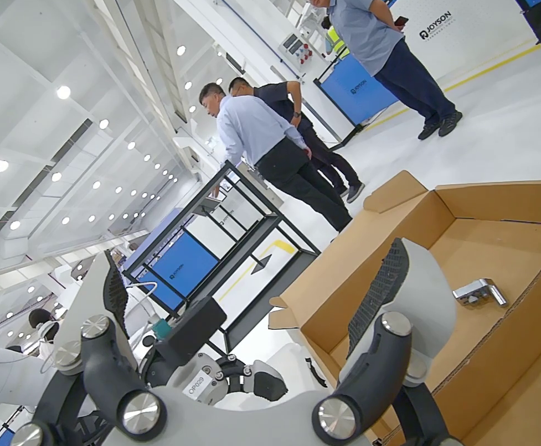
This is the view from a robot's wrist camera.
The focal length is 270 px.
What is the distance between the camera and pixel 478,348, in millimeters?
221 millimeters
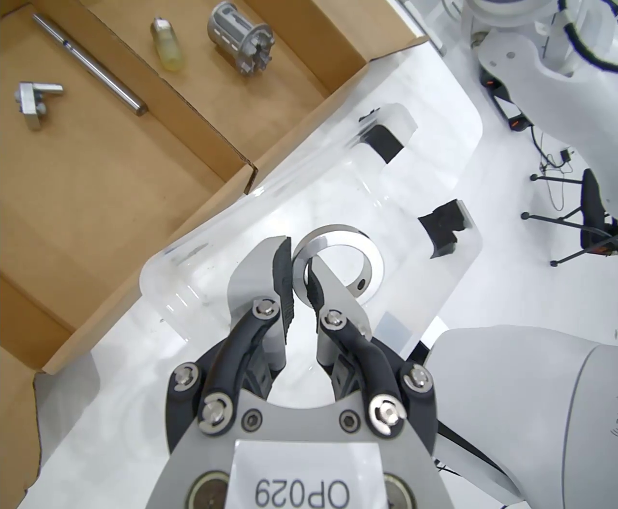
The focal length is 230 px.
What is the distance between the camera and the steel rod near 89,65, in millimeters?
200 millimeters
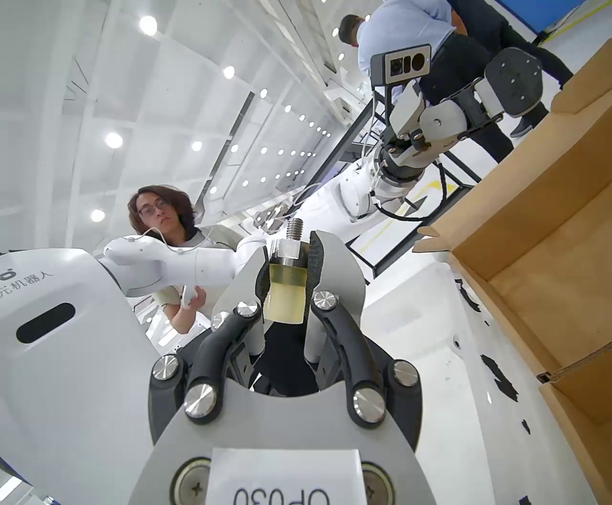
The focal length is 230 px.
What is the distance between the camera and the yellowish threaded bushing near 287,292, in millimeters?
126 millimeters
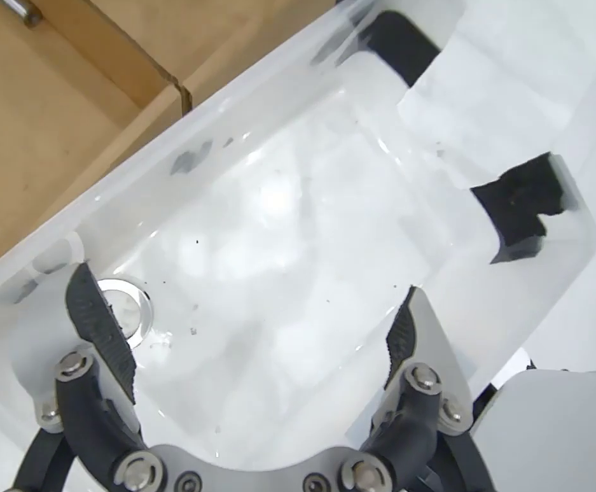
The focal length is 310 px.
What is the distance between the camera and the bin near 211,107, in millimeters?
139 millimeters
